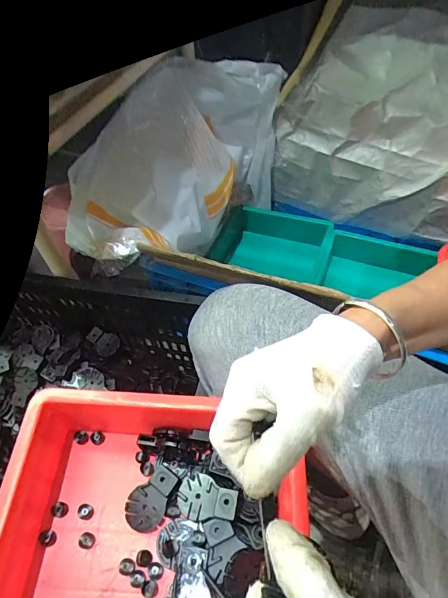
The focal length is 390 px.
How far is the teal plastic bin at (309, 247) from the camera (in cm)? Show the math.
Edge pixels: (221, 228), (417, 275)
Actual size ≈ 53.2 cm
Size in the image = √((417 - 221)² + (275 - 228)²) = 202 px
Depth = focal length × actual size / size in the image = 390 × 53.2 / 202 = 102.7 cm
